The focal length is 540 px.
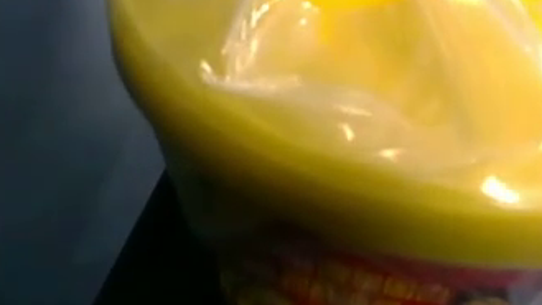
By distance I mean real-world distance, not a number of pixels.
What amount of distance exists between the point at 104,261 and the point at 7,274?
43 mm

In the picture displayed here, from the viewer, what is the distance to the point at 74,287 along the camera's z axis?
0.25 m

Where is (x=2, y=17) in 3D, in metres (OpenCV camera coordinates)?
(-0.194, -0.098, 0.394)

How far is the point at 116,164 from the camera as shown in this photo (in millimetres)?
304

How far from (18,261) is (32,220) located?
0.02 m

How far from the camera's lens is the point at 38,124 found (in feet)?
1.05

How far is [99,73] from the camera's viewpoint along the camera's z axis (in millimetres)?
355

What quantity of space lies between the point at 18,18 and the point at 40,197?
17.2 centimetres

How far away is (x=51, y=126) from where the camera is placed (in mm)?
322

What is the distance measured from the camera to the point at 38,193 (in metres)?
0.29

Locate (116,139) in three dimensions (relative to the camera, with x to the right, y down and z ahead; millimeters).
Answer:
(-89, -8, 317)

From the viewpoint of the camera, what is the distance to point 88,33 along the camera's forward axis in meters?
0.38

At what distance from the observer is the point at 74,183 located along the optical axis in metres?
0.29

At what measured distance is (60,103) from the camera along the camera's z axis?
335 mm

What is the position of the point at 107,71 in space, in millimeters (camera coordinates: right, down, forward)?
(-106, -53, 356)
